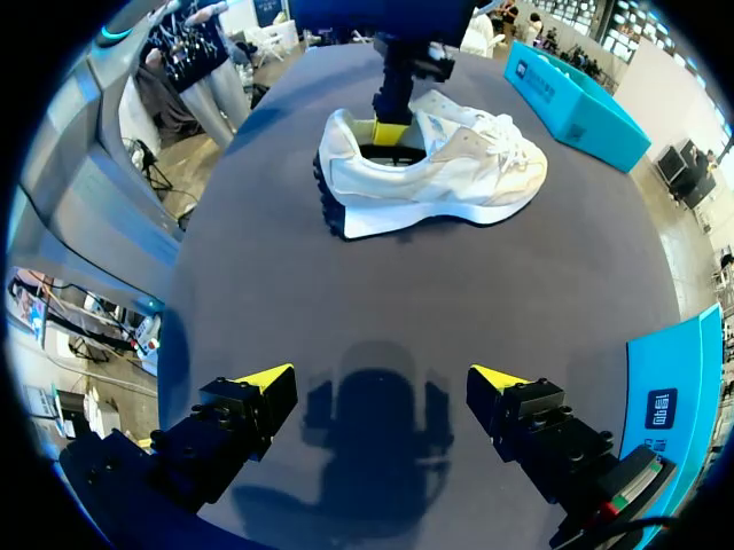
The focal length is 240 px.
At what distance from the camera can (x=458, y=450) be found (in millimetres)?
178

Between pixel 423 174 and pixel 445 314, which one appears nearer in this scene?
pixel 423 174

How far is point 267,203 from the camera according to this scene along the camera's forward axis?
0.27 meters

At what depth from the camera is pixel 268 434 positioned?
7.2cm

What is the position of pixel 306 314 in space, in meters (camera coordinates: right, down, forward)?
(-0.074, 0.032, 0.224)

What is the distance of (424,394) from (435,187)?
7.21 inches

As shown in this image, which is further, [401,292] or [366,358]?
[401,292]

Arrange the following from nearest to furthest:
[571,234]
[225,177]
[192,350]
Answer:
[192,350]
[571,234]
[225,177]

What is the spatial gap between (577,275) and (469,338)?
182 mm

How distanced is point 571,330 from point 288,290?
321 millimetres

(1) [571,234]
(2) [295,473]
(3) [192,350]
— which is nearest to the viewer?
(2) [295,473]

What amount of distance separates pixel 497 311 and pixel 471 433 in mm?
125

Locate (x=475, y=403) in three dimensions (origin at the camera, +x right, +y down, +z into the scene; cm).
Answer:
(4.5, 6.0, 10.2)

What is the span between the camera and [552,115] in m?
0.32

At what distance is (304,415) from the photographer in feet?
0.62

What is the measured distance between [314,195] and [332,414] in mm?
243

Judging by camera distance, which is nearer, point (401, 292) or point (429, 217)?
point (401, 292)

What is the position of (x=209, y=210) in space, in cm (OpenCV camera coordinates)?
(-25.2, -10.4, 27.2)

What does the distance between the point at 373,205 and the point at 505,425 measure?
0.20 meters

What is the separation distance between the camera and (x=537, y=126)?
0.35 metres

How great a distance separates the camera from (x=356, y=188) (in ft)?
0.63

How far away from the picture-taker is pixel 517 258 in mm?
246

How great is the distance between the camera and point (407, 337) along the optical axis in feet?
0.71
